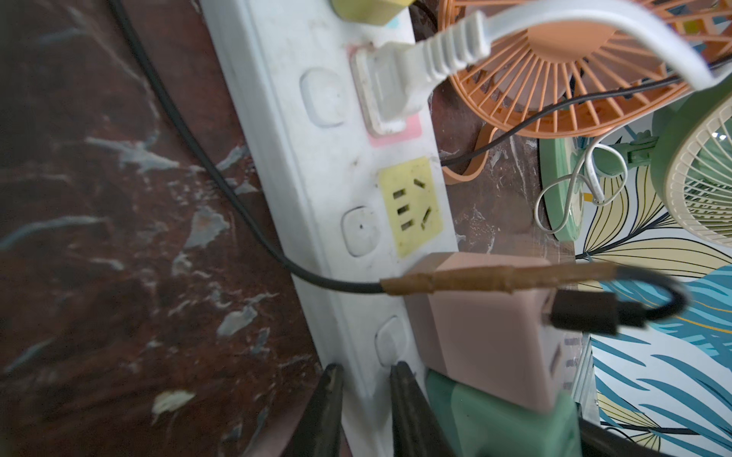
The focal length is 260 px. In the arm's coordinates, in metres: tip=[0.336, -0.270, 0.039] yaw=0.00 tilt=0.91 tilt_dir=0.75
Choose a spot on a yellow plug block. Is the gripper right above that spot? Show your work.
Yellow plug block: at (405, 179)
Going straight down, the gripper lands at: (365, 372)
Offset right in the image ≈ 0.015 m
Offset up in the image ≈ 0.069 m
Image right, in the arm's axes = (cos(yaw), sin(yaw)) = (cos(0.00), sin(0.00)) = (1.000, 0.000)
Image up, in the arm's axes = (-sin(yaw), cos(yaw)) = (0.000, 1.000)
Move = offset right · image right + offset up · image up = 0.015 · (1.000, 0.000) + 0.069 · (0.000, 1.000) = (0.015, 0.069) m
Goal = tip + move = (0.336, -0.270) + (0.015, 0.069) = (0.351, -0.201) m
Distance to move = √(0.015² + 0.069²) = 0.071 m
Lined up (within 0.02 m)? 0.071 ≥ 0.02, so no
